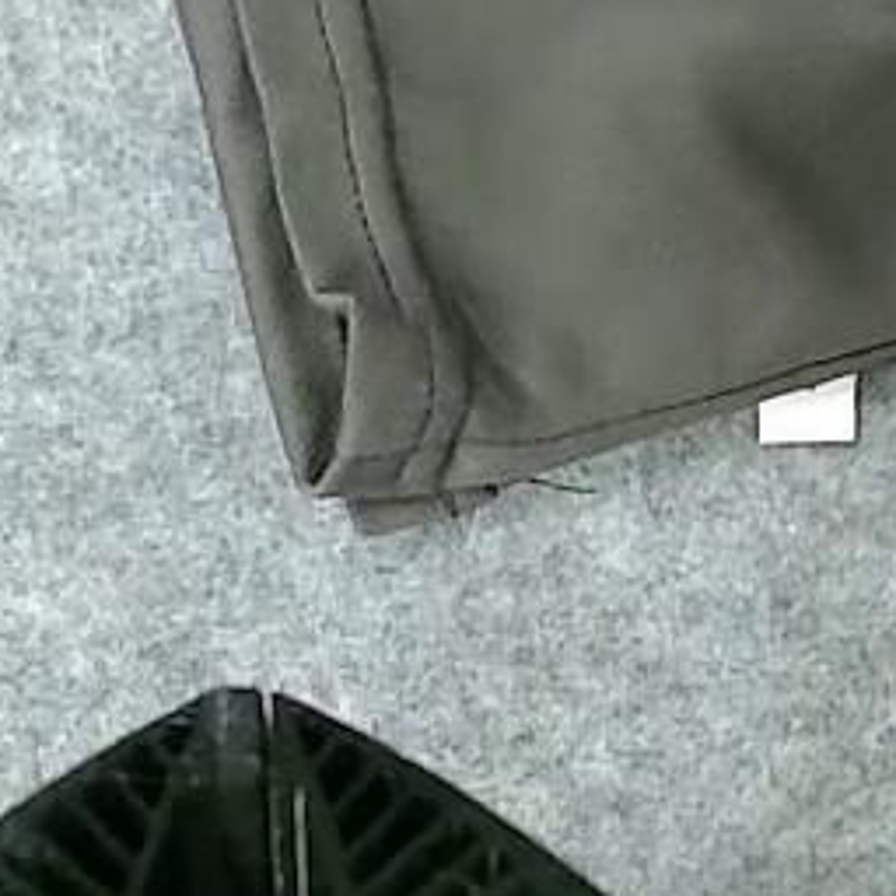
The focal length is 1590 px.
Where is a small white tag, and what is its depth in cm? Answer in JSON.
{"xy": [810, 411], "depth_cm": 22.4}
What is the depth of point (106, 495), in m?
0.228
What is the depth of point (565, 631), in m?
0.230
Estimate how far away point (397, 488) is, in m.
0.223
